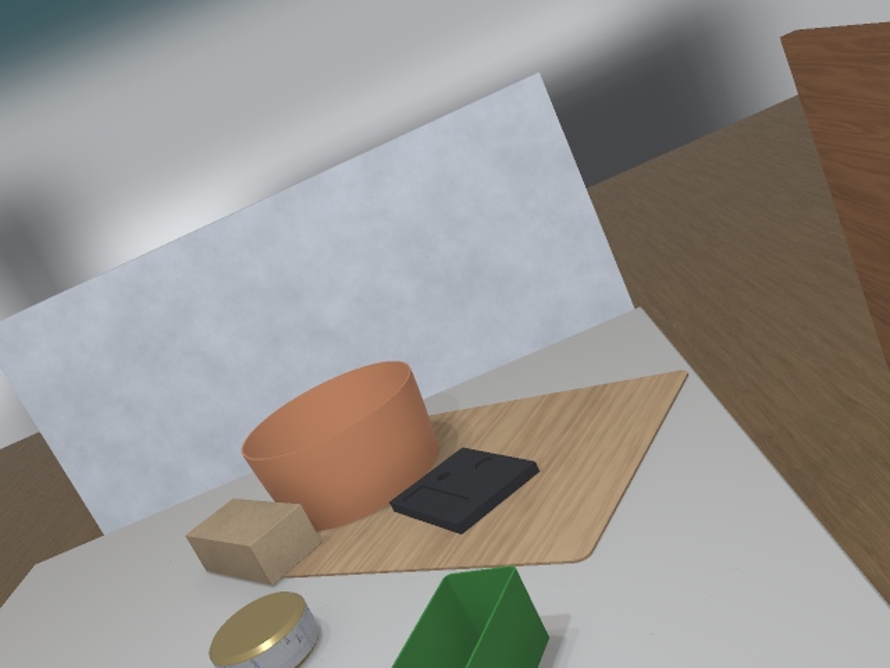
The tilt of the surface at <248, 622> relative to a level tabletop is 0 degrees.
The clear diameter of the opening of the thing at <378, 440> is 19.4 centimeters.
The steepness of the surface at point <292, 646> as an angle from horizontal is 90 degrees.
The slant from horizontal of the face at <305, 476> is 85 degrees.
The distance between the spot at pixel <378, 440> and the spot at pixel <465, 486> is 10.3 centimeters.
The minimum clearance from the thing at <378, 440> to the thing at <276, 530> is 0.8 centimeters.
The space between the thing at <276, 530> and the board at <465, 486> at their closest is 7.8 centimeters.
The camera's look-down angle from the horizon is 15 degrees.
